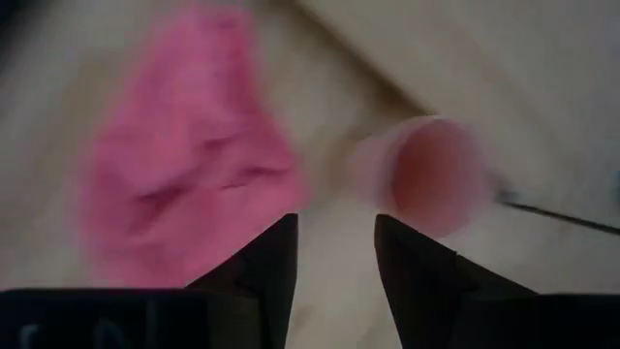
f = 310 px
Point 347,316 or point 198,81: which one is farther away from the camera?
Point 347,316

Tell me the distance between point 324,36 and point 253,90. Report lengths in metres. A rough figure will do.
Roughly 0.09 m

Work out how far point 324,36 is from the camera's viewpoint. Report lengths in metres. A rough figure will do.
Roughly 0.28 m

